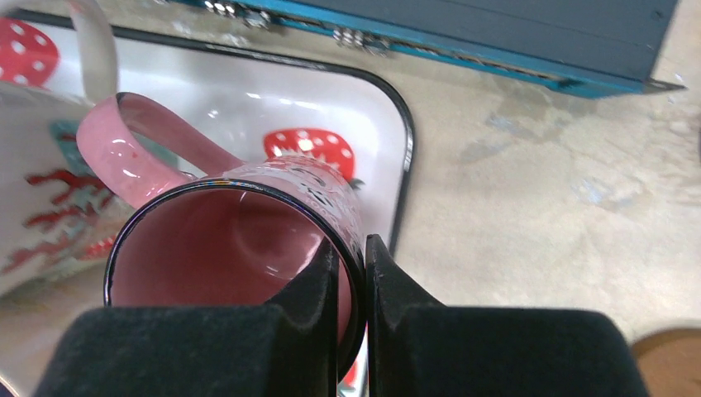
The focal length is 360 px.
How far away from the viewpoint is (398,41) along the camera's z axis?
0.648 feet

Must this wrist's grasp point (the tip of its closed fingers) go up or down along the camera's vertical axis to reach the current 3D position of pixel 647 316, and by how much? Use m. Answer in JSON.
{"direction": "down", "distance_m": 0.062}

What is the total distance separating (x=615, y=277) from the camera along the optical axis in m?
0.240

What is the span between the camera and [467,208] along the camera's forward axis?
0.234m

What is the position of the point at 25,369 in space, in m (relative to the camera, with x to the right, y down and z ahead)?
(-0.129, 0.064, 0.139)

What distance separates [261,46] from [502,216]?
7.29 inches

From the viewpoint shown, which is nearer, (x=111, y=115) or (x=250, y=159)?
(x=111, y=115)

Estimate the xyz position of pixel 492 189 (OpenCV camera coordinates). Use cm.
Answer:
(8.7, -0.9, 23.1)

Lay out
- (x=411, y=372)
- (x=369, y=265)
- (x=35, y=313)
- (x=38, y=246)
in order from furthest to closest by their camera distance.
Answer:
(x=35, y=313), (x=38, y=246), (x=369, y=265), (x=411, y=372)

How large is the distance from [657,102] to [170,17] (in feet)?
0.989

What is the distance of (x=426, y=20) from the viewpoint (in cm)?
17.3

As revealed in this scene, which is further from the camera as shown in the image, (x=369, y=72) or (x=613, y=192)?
(x=613, y=192)

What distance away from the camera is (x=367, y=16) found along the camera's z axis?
174 millimetres

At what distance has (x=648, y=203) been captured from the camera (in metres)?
0.229

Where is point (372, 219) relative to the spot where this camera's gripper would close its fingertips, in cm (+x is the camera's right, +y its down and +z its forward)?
(1.1, -0.5, 8.1)

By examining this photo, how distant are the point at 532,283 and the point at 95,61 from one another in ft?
0.901

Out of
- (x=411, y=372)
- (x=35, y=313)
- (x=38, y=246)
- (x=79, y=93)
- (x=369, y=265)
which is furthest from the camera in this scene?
(x=79, y=93)

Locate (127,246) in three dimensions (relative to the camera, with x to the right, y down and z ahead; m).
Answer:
(-0.076, 0.014, 0.117)

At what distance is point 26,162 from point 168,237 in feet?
0.169

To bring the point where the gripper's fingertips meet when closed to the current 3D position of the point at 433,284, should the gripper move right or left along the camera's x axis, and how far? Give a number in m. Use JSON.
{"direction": "right", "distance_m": 0.054}

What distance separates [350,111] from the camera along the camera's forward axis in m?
0.218

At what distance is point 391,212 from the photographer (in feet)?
0.742

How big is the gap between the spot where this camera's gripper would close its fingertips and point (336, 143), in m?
0.092

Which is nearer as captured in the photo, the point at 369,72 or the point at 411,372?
the point at 411,372

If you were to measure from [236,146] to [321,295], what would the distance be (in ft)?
0.556

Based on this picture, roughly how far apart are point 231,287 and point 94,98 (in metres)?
0.111

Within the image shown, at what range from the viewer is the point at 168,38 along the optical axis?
0.685 ft
